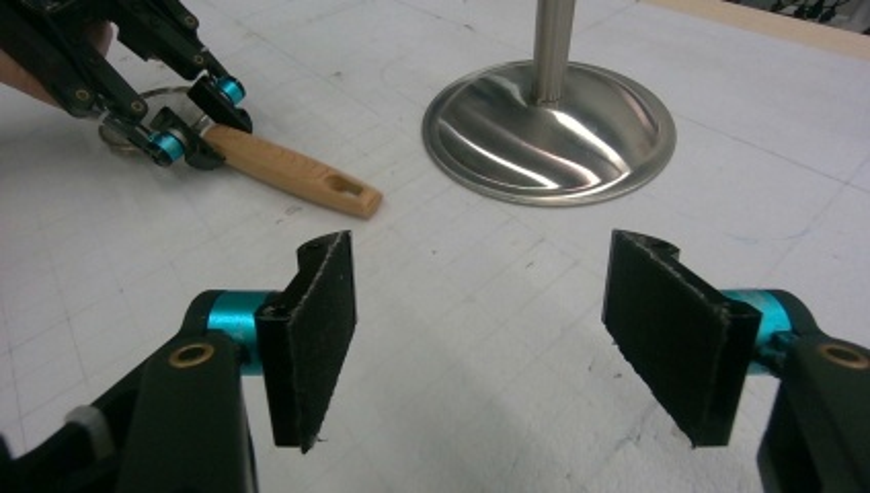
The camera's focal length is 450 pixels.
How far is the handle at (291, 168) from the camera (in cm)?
25.4
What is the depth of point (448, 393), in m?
0.164
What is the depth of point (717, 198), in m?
0.216
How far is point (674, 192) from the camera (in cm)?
22.1
